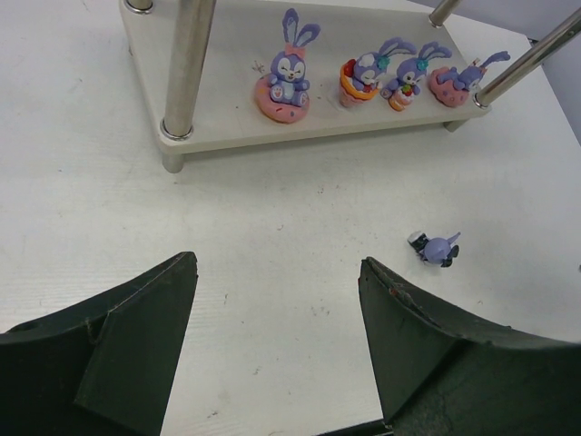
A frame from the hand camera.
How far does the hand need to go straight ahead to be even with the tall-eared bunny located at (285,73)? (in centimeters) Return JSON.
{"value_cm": 26.5}

